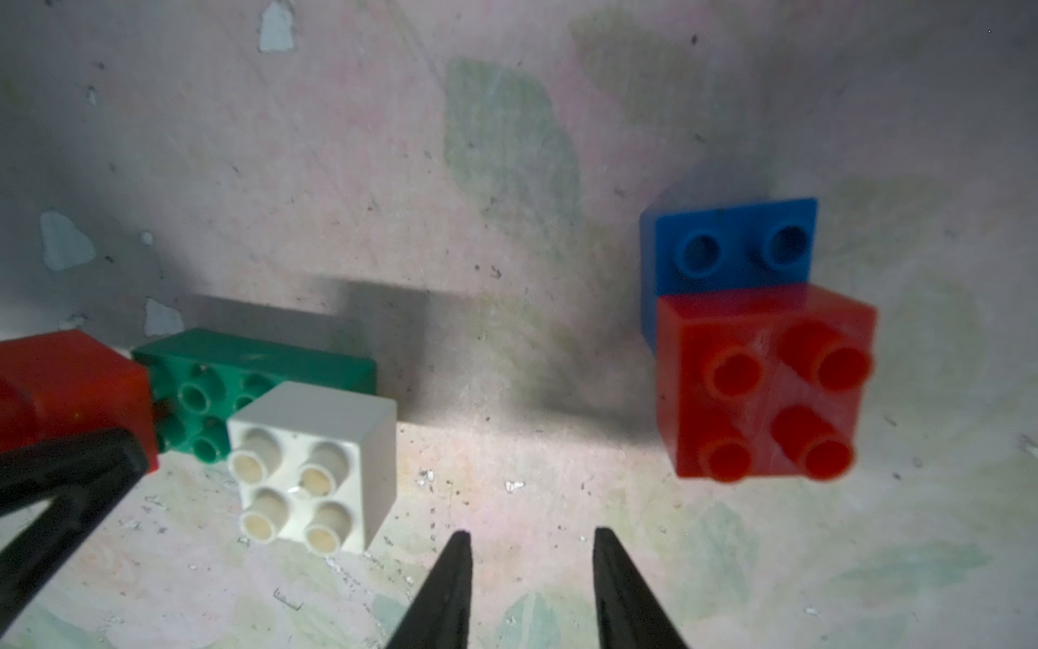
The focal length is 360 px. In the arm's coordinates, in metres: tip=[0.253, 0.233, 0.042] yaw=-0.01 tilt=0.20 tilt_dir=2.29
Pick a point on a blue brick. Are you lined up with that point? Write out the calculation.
Blue brick: pixel (731, 246)
Going straight down, the gripper lands at: (534, 465)
Gap right in the image ≈ 0.042 m
Gap up in the image ≈ 0.070 m
Image right, in the arm's axes = (cos(yaw), sin(yaw)) = (cos(-0.01), sin(-0.01)) = (1.000, -0.010)
Image up, in the arm's axes = (-sin(yaw), cos(yaw)) = (0.010, 1.000)
Move = gap right · image right + gap up · image up = 0.042 · (1.000, -0.010) + 0.070 · (0.010, 1.000) = (0.043, 0.070) m
New position = tip + move = (0.253, 0.233) + (0.043, 0.070) = (0.296, 0.303) m
Distance to move = √(0.043² + 0.070²) = 0.082 m
Lined up (within 0.02 m)? 0.082 ≥ 0.02, so no
